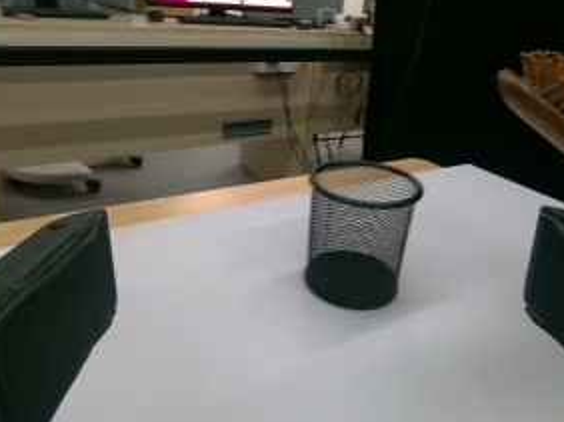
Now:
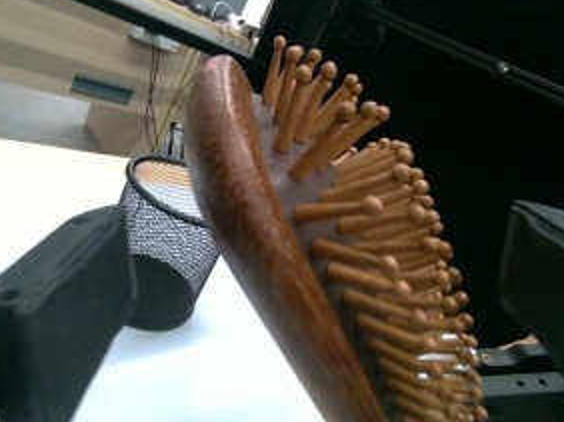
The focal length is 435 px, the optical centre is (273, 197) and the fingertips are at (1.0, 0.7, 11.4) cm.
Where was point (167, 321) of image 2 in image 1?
[376, 299]
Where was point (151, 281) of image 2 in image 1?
[349, 270]
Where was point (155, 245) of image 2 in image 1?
[348, 238]
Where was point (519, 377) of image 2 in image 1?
out of view
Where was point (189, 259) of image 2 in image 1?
[383, 242]
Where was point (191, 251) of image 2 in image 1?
[383, 232]
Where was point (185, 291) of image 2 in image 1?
[384, 271]
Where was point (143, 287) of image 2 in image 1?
[343, 276]
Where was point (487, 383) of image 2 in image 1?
out of view
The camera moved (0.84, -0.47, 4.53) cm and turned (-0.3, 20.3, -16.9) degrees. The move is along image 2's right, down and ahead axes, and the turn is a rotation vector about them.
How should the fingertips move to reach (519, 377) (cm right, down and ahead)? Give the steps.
In image 1: out of view, so can't triangulate
Estimated depth ≈ 19.0 cm
Right of the camera = (x - centre x) × depth / focal length = (519 - 273) × 19.0 / 435 = 10.7 cm
Down from the camera = (y - centre y) × depth / focal length = (377 - 197) × 19.0 / 435 = 7.9 cm
From the fingertips = (right, down, depth) - fingertips = (10.7, 7.9, 19.0) - (1.0, 0.7, 11.4) = (9.7, 7.2, 7.6) cm
Between the fingers? no
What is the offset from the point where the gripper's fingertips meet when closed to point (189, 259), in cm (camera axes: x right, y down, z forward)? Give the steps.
In image 1: (383, 242)
Lens distortion: small
With the camera's turn undone = (383, 242) rotated by (0.3, -20.3, 16.9) degrees = (212, 246)
Parallax in x = 212 - 189 = 23 px
Pixels from centre = 212 - 273 = -61 px
Depth = (focal length × move right - pixels from centre × move ahead) / parallax = (435 × 0.84 - (-61) × 4.53) / 23 = (365.4 - (-276.33)) / 23 = 641.73 / 23 = 27.9 cm
Right of the camera = (x - centre x) × depth / focal length = (189 - 273) × 27.9 / 435 = -5.4 cm
Down from the camera = (y - centre y) × depth / focal length = (259 - 197) × 27.9 / 435 = 4.0 cm
From the fingertips = (right, down, depth) - fingertips = (-5.4, 4.0, 27.9) - (1.0, 0.7, 11.4) = (-6.4, 3.3, 16.5) cm
Between the fingers? no
